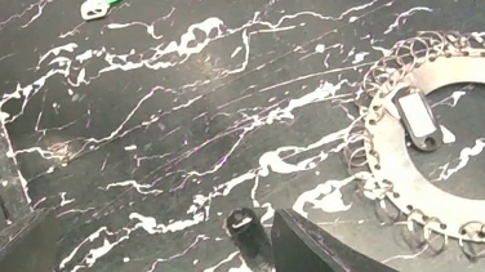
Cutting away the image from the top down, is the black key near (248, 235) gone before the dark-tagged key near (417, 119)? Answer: no
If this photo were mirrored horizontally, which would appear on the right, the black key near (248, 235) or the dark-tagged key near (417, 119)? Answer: the black key
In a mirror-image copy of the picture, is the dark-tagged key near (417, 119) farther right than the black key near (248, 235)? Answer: no
